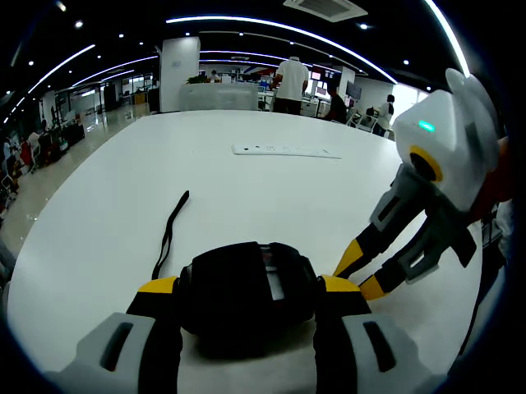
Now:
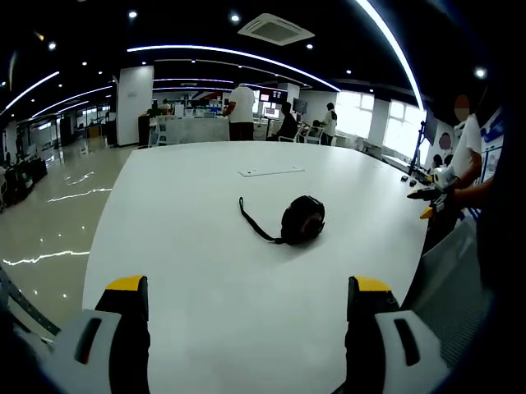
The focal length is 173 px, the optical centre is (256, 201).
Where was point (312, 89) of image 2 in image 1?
[368, 77]
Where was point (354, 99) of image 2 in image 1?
[411, 95]
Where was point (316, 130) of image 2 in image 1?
[368, 120]
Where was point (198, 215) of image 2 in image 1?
[116, 211]
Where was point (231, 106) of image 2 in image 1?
[277, 79]
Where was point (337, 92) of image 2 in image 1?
[393, 84]
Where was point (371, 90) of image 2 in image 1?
[429, 88]
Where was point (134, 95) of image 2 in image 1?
[178, 65]
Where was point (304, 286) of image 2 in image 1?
out of view
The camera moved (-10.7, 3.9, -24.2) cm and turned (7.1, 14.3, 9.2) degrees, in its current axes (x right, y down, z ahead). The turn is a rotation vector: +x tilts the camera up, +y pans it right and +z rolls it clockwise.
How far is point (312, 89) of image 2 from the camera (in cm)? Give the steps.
In image 1: (368, 77)
Lens distortion: too large to triangulate
Depth ≈ 615.8 cm
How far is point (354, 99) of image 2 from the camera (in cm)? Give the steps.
In image 1: (411, 95)
Lens distortion: too large to triangulate
Depth ≈ 484.9 cm
